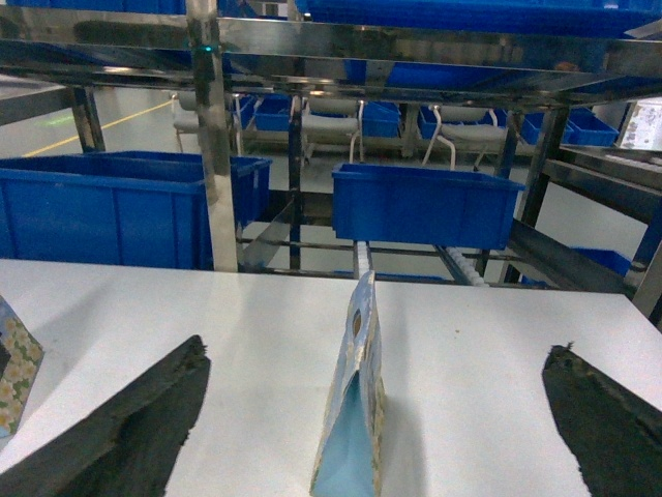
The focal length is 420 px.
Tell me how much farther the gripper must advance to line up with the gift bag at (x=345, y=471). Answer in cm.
11.7 centimeters along the approach axis.

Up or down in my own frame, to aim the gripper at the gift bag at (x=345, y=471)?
It's down in the gripper's frame.

